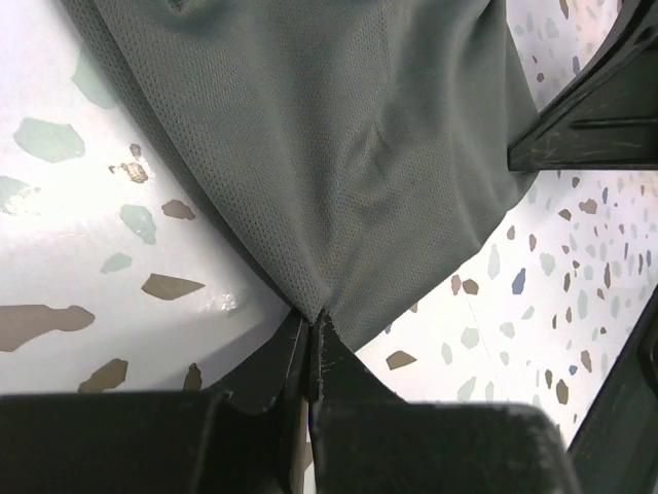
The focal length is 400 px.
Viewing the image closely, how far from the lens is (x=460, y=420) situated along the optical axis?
33 millimetres

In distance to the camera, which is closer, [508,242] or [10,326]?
[10,326]

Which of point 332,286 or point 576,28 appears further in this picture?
point 576,28

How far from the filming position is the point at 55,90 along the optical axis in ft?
0.365

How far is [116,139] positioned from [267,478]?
106 mm

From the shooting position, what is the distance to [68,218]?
0.366 feet

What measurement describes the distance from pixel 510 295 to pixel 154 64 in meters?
0.212

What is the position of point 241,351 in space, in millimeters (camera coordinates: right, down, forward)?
(-33, 35, 138)

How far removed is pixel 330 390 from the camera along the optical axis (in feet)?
0.250

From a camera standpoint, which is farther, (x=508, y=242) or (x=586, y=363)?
(x=586, y=363)

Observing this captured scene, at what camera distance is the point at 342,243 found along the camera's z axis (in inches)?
6.21

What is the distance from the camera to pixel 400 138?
17.6 cm

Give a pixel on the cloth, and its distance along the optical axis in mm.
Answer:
[339, 175], 157 mm

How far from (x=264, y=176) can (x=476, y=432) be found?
11.9 cm

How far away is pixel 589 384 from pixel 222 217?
291 millimetres

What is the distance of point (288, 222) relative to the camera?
0.142m

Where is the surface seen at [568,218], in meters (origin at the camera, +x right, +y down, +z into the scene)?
(0.166, -0.023, 0.283)

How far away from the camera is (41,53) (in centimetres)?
11.0
